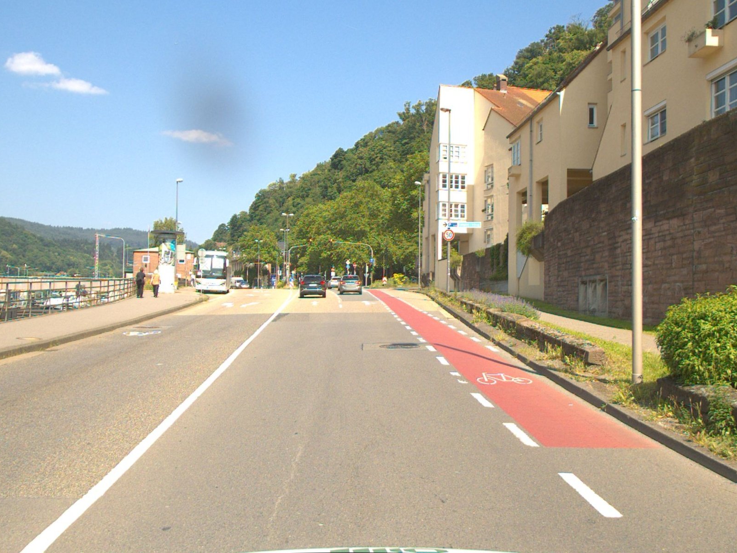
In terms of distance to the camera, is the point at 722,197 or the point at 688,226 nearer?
the point at 722,197

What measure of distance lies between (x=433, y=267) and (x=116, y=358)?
6223 centimetres

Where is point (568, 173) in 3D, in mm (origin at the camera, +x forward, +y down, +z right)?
(37994, -4947, 10143)

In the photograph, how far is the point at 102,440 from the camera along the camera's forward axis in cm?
695

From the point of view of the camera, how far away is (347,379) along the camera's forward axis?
36.2 feet

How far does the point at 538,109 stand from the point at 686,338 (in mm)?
32395

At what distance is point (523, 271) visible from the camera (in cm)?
3846

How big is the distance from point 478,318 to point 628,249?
438 centimetres

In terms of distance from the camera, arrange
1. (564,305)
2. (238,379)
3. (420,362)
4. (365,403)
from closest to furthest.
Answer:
(365,403)
(238,379)
(420,362)
(564,305)

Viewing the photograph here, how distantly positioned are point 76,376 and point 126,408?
10.5 ft

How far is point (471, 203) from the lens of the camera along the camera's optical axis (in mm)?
72666

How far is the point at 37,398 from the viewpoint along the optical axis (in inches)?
371

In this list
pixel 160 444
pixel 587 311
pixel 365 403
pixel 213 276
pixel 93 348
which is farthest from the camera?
pixel 213 276

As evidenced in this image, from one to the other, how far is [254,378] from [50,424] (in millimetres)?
3619

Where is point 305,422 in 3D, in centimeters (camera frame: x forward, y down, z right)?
(774, 145, -66)

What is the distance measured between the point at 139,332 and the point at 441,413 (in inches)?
568

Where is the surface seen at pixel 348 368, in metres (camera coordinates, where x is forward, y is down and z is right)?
(11.92, 1.40, -0.32)

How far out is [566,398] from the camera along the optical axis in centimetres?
939

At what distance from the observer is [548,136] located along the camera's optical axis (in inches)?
1467

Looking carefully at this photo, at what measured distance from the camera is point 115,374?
1156cm

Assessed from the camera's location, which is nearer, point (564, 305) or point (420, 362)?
point (420, 362)

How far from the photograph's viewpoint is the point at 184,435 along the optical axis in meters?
7.04

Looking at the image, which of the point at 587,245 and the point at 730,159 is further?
the point at 587,245
